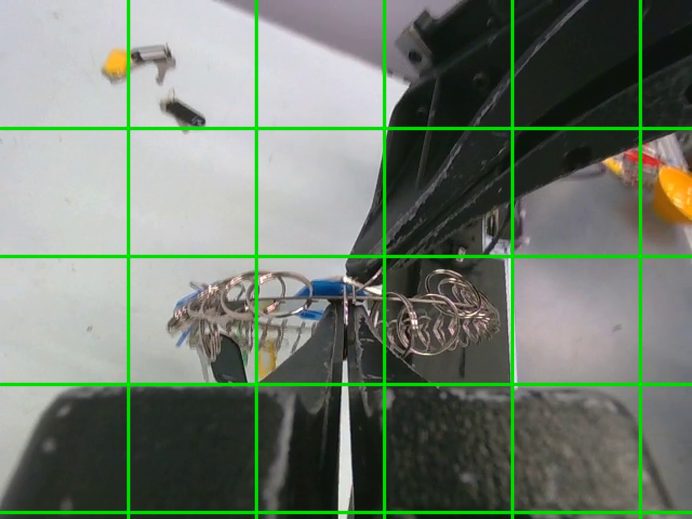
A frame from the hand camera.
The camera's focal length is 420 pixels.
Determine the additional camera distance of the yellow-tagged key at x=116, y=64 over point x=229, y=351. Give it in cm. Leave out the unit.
31.7

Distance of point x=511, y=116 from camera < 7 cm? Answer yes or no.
No

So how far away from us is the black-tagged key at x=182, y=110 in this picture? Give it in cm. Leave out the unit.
50.3

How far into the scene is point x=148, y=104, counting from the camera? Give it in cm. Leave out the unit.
49.4

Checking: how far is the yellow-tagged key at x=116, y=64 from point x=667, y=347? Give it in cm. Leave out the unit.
80.8

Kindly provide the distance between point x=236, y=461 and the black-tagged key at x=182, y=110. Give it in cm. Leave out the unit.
54.6

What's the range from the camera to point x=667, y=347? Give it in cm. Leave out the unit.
58.0

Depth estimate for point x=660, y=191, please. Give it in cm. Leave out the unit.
73.3

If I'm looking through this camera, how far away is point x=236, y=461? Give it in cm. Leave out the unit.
3.1

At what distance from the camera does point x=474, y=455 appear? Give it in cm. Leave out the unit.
3.1

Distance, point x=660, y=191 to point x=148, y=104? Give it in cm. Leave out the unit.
81.9

